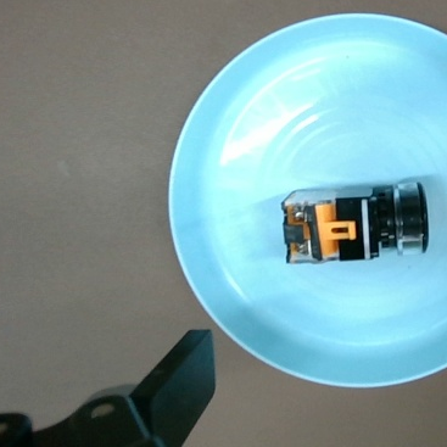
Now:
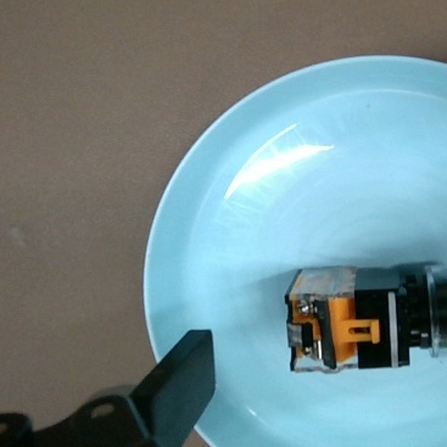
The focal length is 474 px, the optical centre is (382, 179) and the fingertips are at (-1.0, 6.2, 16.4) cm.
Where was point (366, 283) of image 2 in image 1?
[345, 193]
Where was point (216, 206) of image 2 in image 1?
[225, 141]
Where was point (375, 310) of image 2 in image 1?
[352, 213]
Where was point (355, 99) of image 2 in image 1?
[339, 50]
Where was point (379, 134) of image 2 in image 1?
[358, 80]
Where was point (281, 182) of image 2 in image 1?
[278, 119]
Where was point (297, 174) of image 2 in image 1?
[292, 113]
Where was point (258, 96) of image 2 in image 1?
[257, 49]
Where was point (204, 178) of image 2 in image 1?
[214, 117]
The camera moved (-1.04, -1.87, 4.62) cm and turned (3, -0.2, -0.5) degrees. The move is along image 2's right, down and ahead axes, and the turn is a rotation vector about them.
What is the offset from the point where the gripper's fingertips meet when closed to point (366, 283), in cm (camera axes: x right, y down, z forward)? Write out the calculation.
Same point in image 1: (345, 193)
Lens distortion: small
With the camera's turn undone = (345, 193) rotated by (-3, 0.2, 0.5) degrees = (346, 218)
Parallax in y = 218 - 283 = -65 px
Pixels from centre = 218 - 179 = 39 px
Depth = (focal length * move down - pixels from centre * move ahead) / parallax = (474 * (-1.87) - 39 * 4.62) / (-65) = (-886.38 - 180.18) / (-65) = -1066.56 / (-65) = 16.4 cm
Right of the camera = (x - centre x) * depth / focal length = (366 - 382) * 16.4 / 474 = -0.6 cm
Down from the camera = (y - centre y) * depth / focal length = (283 - 179) * 16.4 / 474 = 3.6 cm
Offset = (right, down, depth) - fingertips = (-0.6, 3.6, 16.4) - (-1.0, 6.2, 16.4) = (0.4, -2.6, 0.0) cm
Between the fingers? no
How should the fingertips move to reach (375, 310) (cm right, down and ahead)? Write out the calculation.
Same point in image 1: (352, 213)
Lens distortion: small
With the camera's turn undone = (352, 213) rotated by (-3, 0.2, 0.5) degrees = (353, 238)
Parallax in y = 238 - 310 = -72 px
Pixels from centre = 238 - 179 = 59 px
Depth = (focal length * move down - pixels from centre * move ahead) / parallax = (474 * (-1.87) - 59 * 4.62) / (-72) = (-886.38 - 272.58) / (-72) = -1158.96 / (-72) = 16.1 cm
Right of the camera = (x - centre x) * depth / focal length = (375 - 382) * 16.1 / 474 = -0.2 cm
Down from the camera = (y - centre y) * depth / focal length = (310 - 179) * 16.1 / 474 = 4.4 cm
Offset = (right, down, depth) - fingertips = (-0.2, 4.4, 16.1) - (-1.0, 6.2, 16.4) = (0.8, -1.8, -0.3) cm
Between the fingers? maybe
